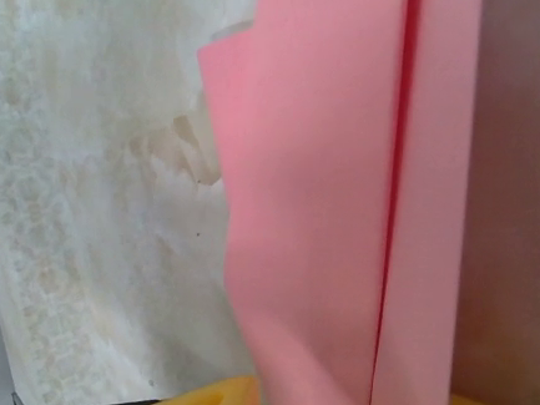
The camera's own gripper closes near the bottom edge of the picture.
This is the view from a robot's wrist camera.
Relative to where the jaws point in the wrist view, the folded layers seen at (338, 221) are 3 cm up.
